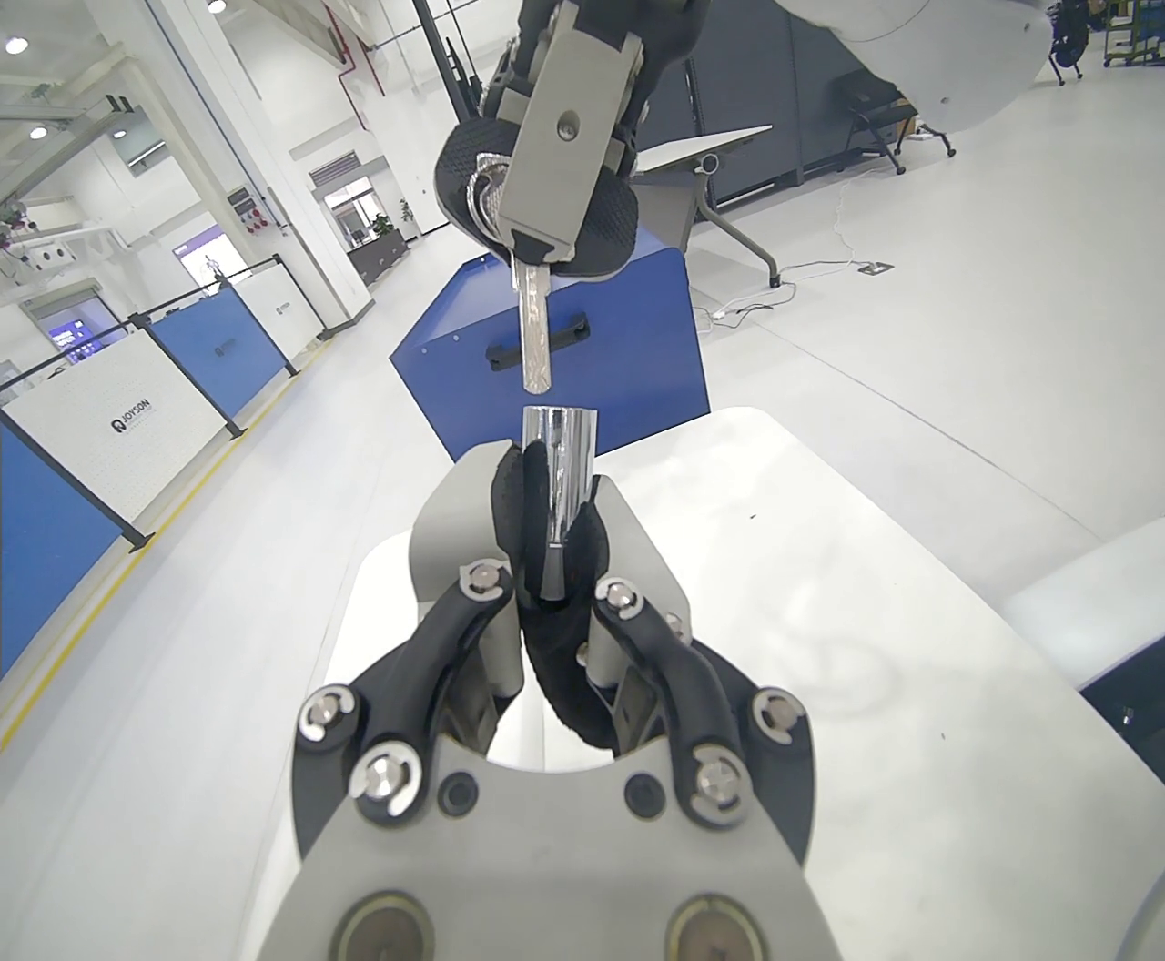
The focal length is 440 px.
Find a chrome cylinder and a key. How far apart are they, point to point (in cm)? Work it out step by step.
Chrome cylinder: pixel (564, 429), depth ≈ 11.8 cm
Key: pixel (531, 278), depth ≈ 11.7 cm
Difference in the image plane ≈ 4.2 cm
Depth difference = 11.8 - 11.7 = 0.1 cm
Straight-line distance = √(difference in the image plane² + depth difference²) = √(4.2² + 0.1²) = 4.2 cm
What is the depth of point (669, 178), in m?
2.10
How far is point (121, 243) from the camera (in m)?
4.27
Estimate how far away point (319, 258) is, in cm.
525.4
